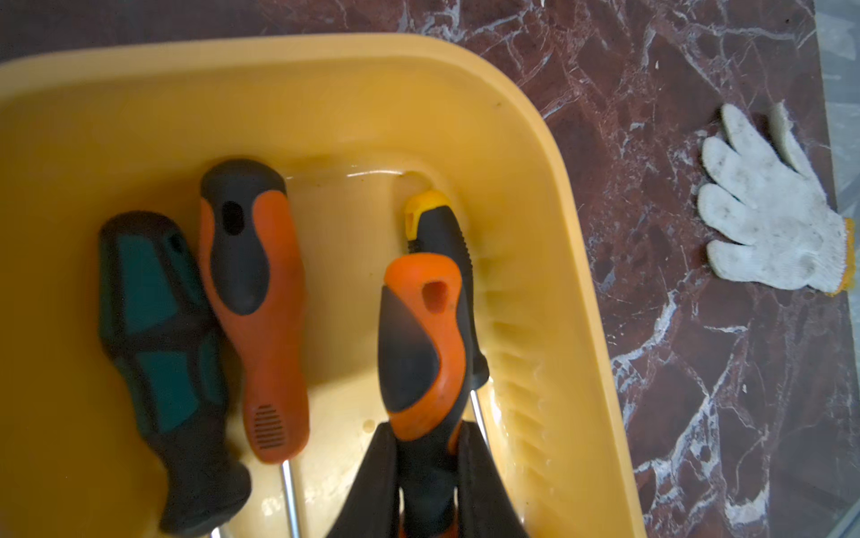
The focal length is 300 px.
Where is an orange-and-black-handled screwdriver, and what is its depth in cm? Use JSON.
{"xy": [425, 342], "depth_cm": 7.0}
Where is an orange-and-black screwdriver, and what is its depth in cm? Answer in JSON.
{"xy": [252, 270], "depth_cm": 9.7}
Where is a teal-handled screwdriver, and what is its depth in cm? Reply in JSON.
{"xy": [156, 318], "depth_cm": 9.0}
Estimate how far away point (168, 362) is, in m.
0.092
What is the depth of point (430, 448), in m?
0.074
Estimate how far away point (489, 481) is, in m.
0.068
